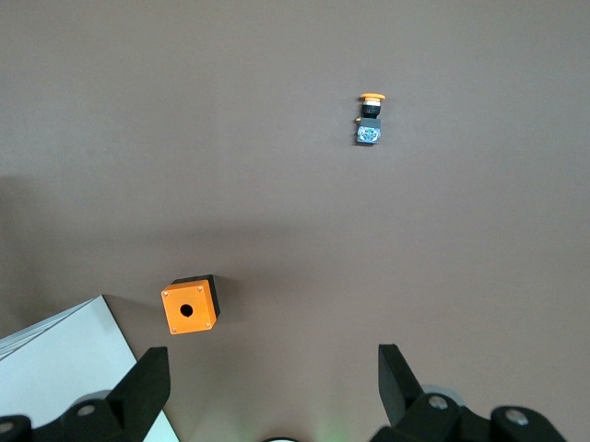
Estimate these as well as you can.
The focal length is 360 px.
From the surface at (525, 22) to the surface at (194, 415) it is 35.6 inches.
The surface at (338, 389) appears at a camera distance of 26.5 inches.
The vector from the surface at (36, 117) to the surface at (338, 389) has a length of 28.7 inches.
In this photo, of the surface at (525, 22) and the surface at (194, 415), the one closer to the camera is the surface at (525, 22).
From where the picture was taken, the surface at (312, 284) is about 25.3 inches away.
